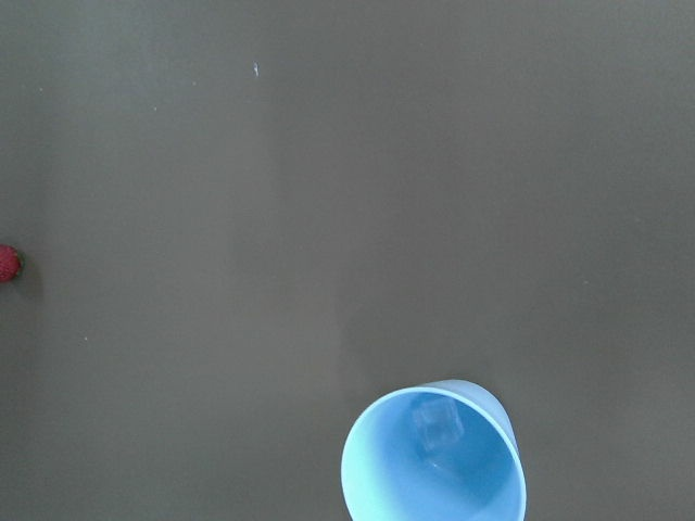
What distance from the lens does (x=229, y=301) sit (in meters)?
0.362

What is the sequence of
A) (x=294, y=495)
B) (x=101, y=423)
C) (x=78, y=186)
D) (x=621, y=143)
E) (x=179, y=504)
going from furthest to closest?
(x=78, y=186)
(x=101, y=423)
(x=179, y=504)
(x=294, y=495)
(x=621, y=143)

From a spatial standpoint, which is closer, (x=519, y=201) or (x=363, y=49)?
(x=519, y=201)

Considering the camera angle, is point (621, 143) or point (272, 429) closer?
point (621, 143)

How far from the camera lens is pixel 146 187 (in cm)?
39.9

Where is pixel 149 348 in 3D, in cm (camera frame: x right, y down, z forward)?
(-15.3, 6.9, 38.6)

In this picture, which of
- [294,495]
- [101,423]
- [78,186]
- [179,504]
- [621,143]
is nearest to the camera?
[621,143]

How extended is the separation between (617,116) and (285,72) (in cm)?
21.7

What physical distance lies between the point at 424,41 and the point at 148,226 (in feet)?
0.809

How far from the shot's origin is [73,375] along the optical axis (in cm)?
41.5

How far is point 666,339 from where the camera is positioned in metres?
0.259

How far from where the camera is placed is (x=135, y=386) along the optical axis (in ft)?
1.277

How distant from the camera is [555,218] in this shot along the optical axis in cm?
28.4

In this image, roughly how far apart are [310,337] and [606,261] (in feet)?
0.606

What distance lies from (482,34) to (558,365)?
201 mm

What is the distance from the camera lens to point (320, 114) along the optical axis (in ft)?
1.130

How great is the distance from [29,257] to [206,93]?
0.224 metres

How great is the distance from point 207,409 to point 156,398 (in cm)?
4.7

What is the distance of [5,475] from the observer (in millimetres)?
437

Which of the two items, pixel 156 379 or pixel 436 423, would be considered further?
pixel 156 379

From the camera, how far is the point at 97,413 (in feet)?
1.318

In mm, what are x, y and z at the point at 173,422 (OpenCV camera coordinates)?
(-130, 122, 373)

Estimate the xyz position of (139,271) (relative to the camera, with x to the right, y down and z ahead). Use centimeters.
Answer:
(-16.5, 1.0, 39.5)
